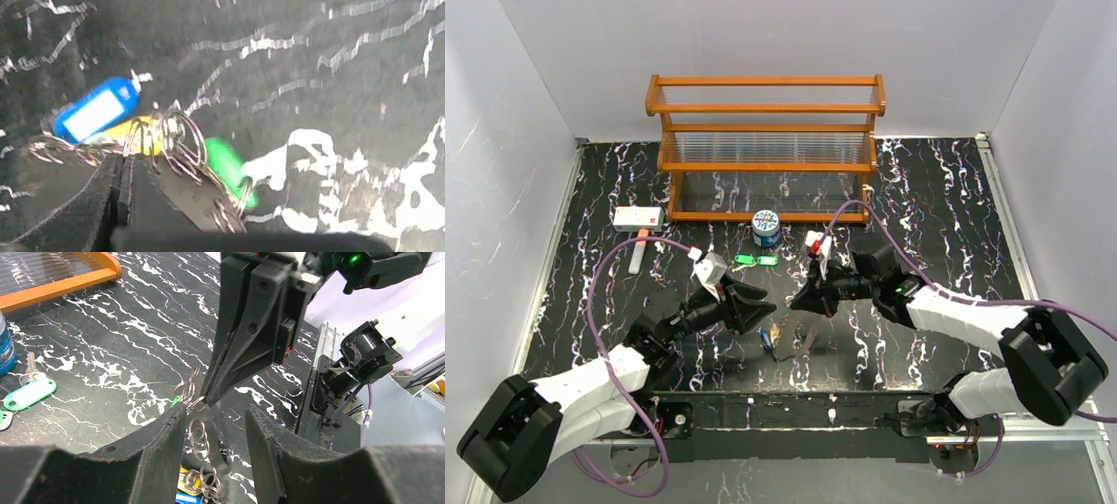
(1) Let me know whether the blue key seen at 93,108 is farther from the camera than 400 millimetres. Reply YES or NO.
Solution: NO
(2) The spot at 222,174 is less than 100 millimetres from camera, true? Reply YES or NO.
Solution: NO
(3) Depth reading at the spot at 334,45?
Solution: ~247 millimetres
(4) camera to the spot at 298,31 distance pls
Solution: ~252 millimetres
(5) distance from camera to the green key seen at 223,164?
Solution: ~240 millimetres
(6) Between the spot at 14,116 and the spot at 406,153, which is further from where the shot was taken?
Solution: the spot at 14,116
